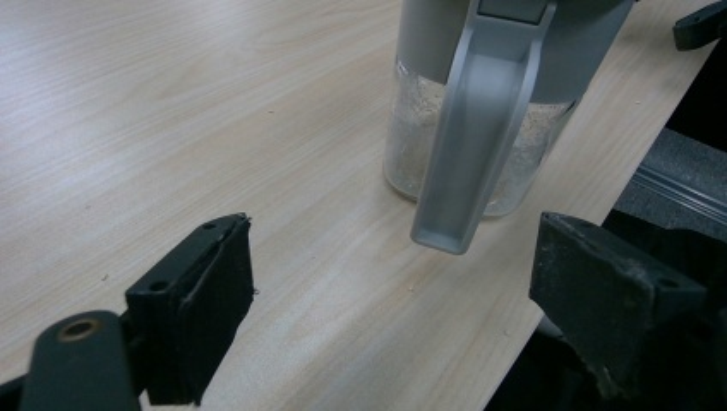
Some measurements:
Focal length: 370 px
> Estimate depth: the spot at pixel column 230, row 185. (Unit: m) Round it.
0.19 m
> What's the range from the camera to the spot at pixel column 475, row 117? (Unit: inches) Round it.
4 in
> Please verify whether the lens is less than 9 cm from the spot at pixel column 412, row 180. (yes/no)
No
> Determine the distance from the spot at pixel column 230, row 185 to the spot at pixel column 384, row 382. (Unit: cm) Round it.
12 cm
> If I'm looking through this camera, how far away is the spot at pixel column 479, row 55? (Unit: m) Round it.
0.11 m
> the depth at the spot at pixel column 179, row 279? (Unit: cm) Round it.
6 cm
